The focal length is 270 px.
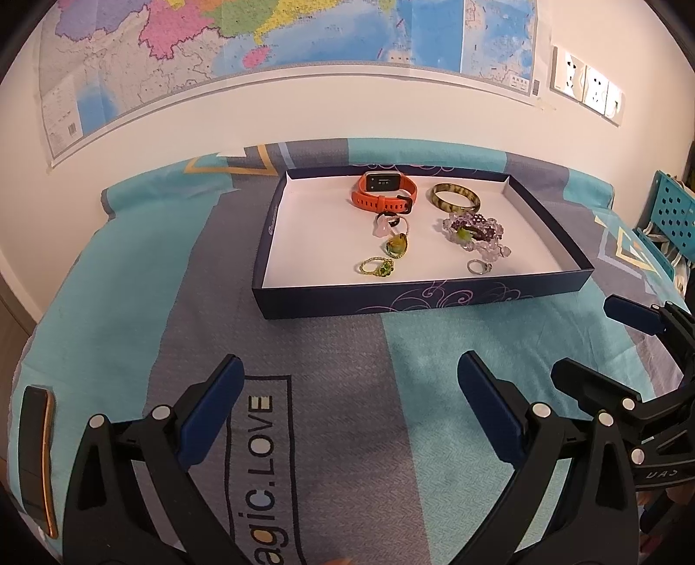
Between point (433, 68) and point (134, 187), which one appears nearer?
point (433, 68)

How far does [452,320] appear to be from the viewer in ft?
0.59

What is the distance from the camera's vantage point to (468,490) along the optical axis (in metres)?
0.10

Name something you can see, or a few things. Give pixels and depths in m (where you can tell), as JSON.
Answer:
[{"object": "green-brown bangle", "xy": [455, 197]}, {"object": "orange watch", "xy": [385, 192]}, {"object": "dark phone", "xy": [37, 456]}, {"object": "silver ring", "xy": [478, 266]}, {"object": "amber-green pendant", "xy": [396, 247], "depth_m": 0.218}, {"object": "dark blue shallow box", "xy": [435, 297], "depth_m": 0.175}]

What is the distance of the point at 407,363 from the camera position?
159mm

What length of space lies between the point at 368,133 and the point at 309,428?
35.5cm

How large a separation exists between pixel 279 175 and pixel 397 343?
285 mm

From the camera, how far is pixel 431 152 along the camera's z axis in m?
0.34

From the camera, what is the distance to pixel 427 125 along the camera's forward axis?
0.33m

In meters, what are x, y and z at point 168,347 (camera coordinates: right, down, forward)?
(-0.132, 0.049, 0.158)

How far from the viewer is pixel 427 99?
11.77 inches

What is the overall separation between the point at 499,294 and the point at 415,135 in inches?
10.62

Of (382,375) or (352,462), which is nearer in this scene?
(352,462)

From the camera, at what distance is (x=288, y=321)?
7.08 inches

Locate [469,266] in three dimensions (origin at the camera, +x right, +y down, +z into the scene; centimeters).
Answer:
(10.4, -1.2, 21.7)

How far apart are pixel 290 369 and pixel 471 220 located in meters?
0.21

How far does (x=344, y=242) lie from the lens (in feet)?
0.77

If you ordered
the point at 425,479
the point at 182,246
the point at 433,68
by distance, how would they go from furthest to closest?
the point at 433,68
the point at 182,246
the point at 425,479
